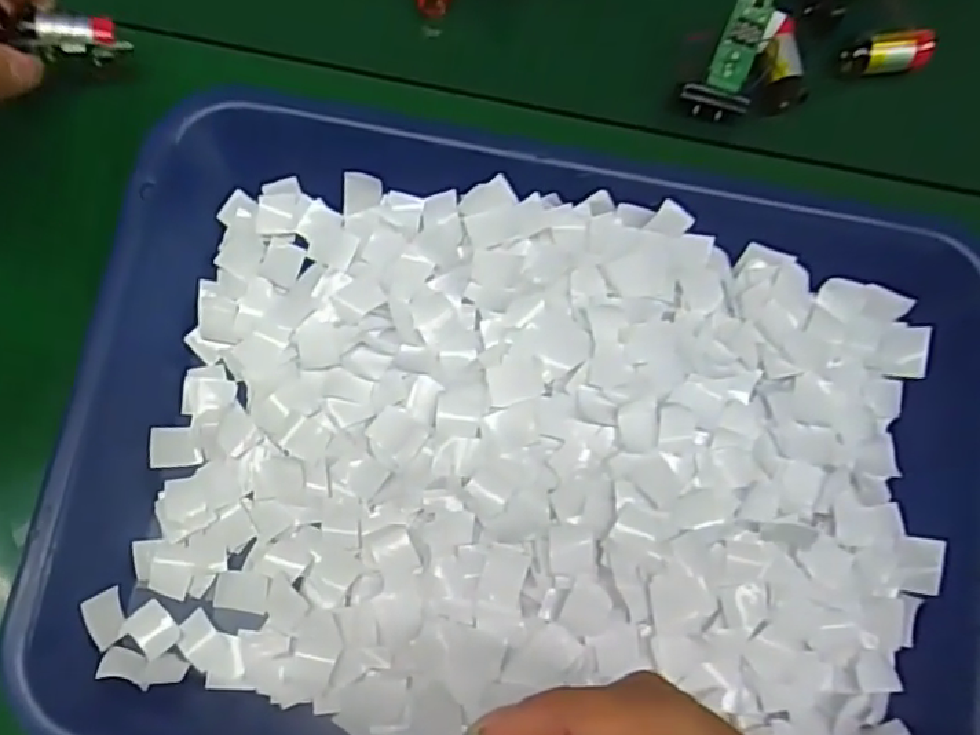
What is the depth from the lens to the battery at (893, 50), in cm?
33.7
